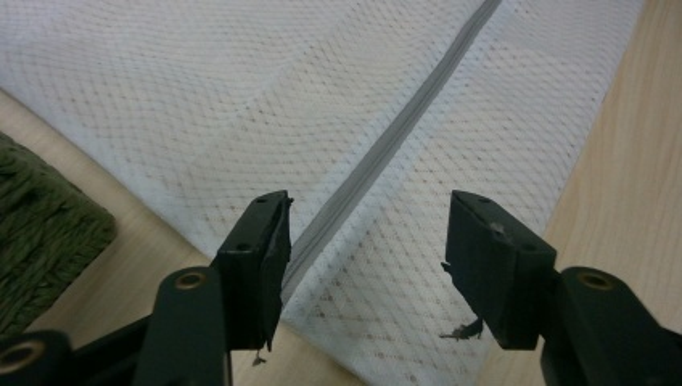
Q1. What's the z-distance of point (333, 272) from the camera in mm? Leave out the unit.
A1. 150

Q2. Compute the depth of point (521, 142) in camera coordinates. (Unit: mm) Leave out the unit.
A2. 179

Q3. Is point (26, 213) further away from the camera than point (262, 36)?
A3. no

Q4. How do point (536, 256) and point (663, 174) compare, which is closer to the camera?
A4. point (536, 256)

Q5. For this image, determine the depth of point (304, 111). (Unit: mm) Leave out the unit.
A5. 192

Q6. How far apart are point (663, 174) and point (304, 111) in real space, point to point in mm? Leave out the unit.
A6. 182

